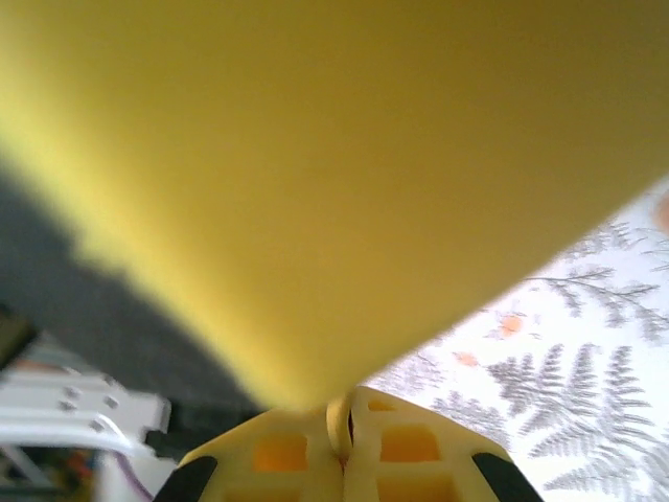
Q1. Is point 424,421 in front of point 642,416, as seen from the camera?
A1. yes

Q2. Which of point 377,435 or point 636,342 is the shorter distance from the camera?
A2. Pretty sure it's point 377,435.

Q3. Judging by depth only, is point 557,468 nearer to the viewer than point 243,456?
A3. no

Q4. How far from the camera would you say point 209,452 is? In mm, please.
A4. I'd say 66 millimetres.

